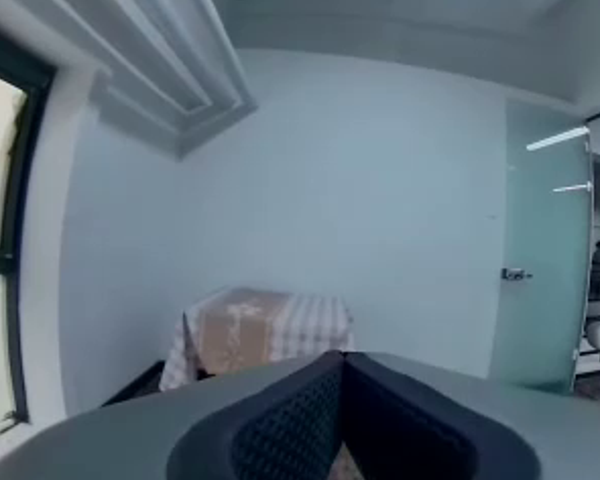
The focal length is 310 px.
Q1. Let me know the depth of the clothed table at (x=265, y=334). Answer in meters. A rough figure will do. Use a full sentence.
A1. The camera depth at the clothed table at (x=265, y=334) is 1.4 metres.

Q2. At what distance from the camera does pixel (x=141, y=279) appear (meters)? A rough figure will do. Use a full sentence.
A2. Seen from the camera, pixel (x=141, y=279) lies at a depth of 1.9 metres.

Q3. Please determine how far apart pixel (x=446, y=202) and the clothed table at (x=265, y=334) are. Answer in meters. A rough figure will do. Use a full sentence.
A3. The 3D distance between pixel (x=446, y=202) and the clothed table at (x=265, y=334) comes to 1.5 metres.

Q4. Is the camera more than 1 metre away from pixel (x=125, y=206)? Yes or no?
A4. yes

